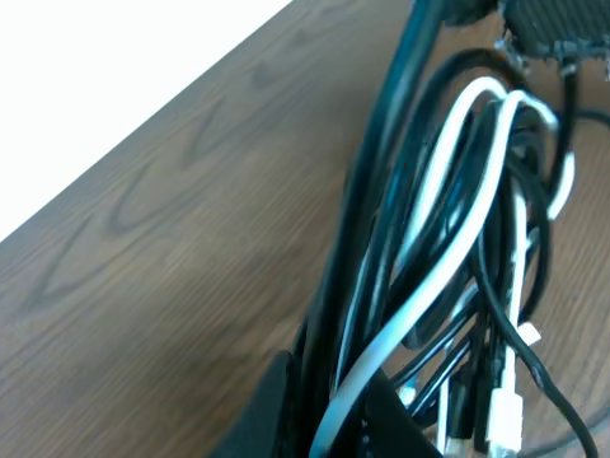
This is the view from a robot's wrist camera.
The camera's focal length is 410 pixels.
- Depth estimate for the surface at (65,280), please. [mm]
- About 390 mm
- How much farther than the surface at (582,256) is the surface at (333,183) from the camera (mm)?
- About 92 mm
- Say the depth of the surface at (24,42). [mm]
- About 381 mm
- Find the depth of the surface at (276,153). [mm]
- About 431 mm
- How far away from the viewer does the surface at (601,225) sit (mm)?
- About 310 mm
- Depth of the surface at (225,216) from the viewer (mm)?
- About 395 mm
